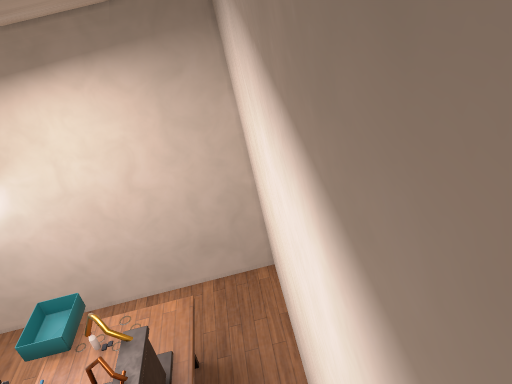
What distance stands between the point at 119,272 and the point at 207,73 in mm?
2383

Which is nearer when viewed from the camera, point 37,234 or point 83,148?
point 83,148

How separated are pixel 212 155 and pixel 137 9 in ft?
4.62

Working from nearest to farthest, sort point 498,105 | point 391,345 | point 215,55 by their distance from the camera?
point 498,105
point 391,345
point 215,55

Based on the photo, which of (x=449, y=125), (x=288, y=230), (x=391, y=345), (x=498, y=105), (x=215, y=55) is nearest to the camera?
(x=498, y=105)

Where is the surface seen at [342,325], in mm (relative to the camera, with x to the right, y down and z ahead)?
(135, 209, 611)

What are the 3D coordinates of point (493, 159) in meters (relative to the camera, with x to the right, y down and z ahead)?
(0.089, -0.012, 0.146)

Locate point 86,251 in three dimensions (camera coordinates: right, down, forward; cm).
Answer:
(-179.8, 63.1, 414.6)

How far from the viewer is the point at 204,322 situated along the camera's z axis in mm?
4004

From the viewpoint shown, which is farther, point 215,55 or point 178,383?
point 215,55

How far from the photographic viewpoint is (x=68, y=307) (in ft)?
11.08

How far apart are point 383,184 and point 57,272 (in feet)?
15.15

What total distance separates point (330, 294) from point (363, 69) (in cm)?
47.8

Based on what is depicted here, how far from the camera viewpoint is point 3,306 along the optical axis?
433.1 centimetres

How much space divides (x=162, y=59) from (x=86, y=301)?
9.366ft

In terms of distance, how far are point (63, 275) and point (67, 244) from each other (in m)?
0.42

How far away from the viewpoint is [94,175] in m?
3.77

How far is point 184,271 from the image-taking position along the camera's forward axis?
174.78 inches

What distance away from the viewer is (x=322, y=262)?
65.7cm

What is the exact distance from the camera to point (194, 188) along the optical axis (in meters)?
3.97

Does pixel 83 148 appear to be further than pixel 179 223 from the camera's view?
No

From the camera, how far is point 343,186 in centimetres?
38.4

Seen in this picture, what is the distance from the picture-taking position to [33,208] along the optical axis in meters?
3.84
